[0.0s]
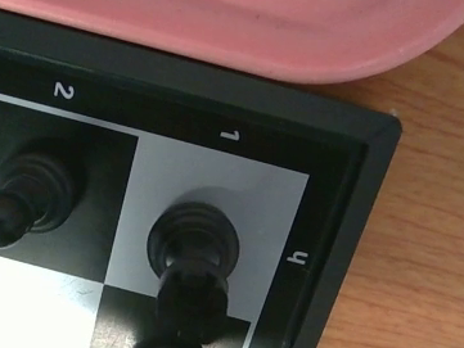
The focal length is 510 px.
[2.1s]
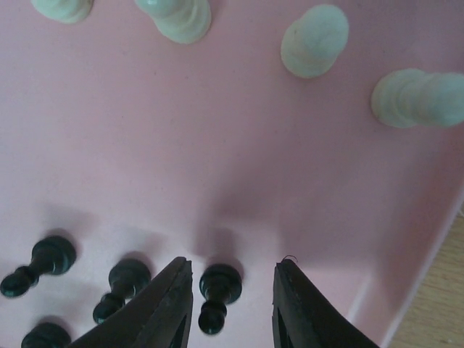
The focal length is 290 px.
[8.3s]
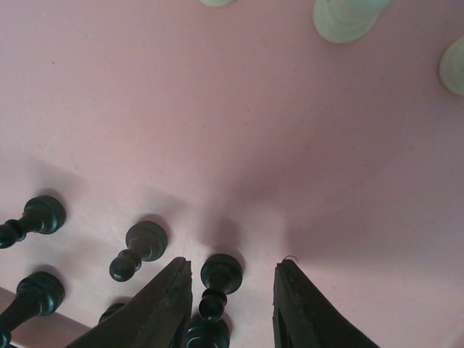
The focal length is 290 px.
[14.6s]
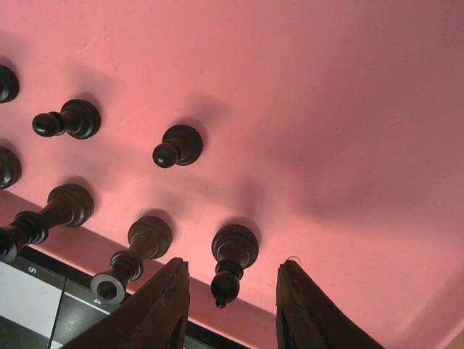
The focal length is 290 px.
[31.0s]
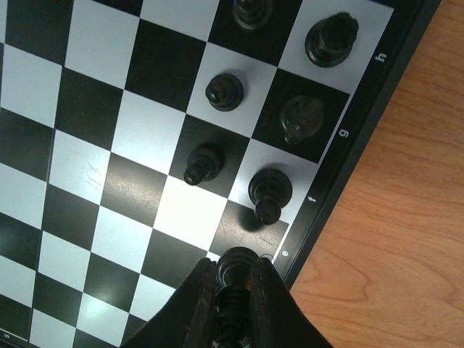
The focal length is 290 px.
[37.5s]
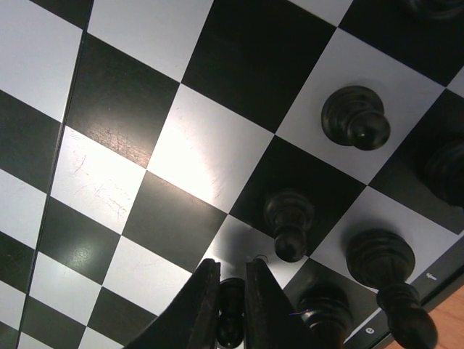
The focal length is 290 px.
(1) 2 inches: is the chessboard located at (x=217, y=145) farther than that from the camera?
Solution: Yes
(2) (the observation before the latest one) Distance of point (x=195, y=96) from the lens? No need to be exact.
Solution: ~5 inches
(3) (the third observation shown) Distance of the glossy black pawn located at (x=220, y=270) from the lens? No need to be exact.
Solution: ~4 inches
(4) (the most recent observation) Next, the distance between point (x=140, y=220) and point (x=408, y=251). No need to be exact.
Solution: ~4 inches
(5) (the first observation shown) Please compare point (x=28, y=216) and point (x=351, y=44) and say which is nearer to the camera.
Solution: Point (x=28, y=216)
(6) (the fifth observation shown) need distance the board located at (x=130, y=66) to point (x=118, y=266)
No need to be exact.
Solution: ~4 inches
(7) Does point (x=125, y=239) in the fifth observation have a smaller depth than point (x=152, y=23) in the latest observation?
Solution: No
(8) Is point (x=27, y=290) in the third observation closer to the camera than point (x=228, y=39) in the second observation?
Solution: No
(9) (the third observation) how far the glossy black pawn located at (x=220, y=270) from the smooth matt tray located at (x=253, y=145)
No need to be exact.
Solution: ~2 inches
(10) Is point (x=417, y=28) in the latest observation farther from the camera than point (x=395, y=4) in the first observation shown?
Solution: No
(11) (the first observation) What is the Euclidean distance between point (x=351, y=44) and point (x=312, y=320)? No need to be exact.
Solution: ~2 inches
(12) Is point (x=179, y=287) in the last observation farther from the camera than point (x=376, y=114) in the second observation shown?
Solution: Yes
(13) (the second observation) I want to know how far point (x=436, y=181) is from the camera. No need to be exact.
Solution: ~3 inches
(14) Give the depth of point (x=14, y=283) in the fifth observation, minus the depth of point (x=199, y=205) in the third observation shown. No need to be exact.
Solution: 3 inches
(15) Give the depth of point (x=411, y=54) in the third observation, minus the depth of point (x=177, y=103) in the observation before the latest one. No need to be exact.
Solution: -2 inches
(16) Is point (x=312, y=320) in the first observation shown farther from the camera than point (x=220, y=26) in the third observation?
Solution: Yes
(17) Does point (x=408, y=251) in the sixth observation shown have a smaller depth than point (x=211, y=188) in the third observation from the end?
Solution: Yes
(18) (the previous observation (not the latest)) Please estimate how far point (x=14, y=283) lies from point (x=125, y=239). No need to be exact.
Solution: ~4 inches
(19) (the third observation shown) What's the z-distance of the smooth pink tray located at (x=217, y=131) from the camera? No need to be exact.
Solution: ~4 inches
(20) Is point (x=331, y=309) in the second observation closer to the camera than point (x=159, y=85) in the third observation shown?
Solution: Yes
